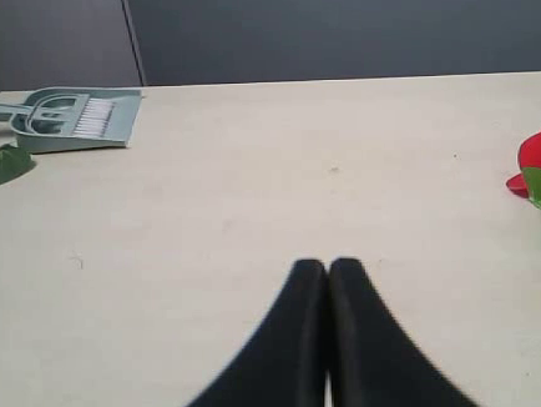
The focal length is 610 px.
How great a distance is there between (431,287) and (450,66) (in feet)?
2.06

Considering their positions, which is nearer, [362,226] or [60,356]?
[60,356]

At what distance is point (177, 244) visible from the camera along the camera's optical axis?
47.1 centimetres

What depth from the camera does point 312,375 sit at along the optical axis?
83 mm

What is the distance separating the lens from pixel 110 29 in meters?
1.01

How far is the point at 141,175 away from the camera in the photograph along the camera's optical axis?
0.56 metres

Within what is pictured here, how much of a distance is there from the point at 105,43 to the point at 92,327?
72.1 centimetres

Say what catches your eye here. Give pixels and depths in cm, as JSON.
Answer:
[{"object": "brush", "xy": [74, 114], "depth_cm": 67.4}]

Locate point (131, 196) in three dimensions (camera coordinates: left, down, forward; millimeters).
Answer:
(117, -7, 532)

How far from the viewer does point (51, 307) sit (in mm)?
429

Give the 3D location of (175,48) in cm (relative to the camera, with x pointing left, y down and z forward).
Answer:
(15.8, -25.8, 101.5)

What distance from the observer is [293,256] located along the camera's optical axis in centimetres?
44.3

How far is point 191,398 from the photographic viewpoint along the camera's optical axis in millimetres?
354

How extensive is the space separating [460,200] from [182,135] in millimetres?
283

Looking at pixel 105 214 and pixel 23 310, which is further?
pixel 105 214

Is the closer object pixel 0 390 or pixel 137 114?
pixel 0 390

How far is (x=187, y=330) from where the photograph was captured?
39.6 cm

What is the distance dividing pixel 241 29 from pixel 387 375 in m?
0.94
